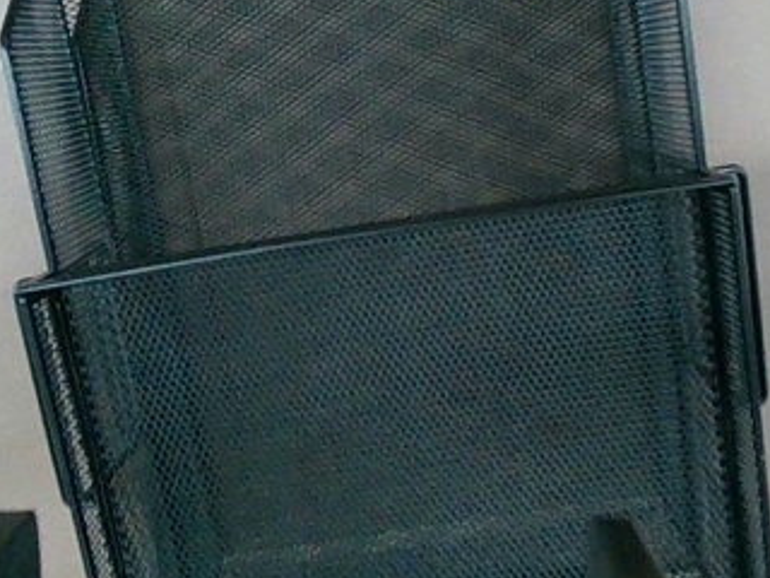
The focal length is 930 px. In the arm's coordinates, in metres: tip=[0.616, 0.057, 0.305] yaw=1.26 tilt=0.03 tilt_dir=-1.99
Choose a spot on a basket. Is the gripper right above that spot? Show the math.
Basket: at (338, 449)
Spot straight below the gripper: (374, 251)
Offset right in the image ≈ -0.021 m
Offset up in the image ≈ -0.101 m
Image right, in the arm's axes = (cos(yaw), sin(yaw)) = (cos(1.26), sin(1.26)) = (0.306, 0.952)
Image up, in the arm's axes = (-sin(yaw), cos(yaw)) = (-0.952, 0.306)
Move = offset right × image right + offset up × image up = -0.021 × (0.306, 0.952) + (-0.101) × (-0.952, 0.306) = (0.090, -0.051) m
New position = tip + move = (0.616, 0.057) + (0.090, -0.051) = (0.706, 0.006) m
Length of the move = √(0.090² + (-0.051)²) = 0.103 m
Lined up (within 0.02 m)? 0.103 ≥ 0.02, so no
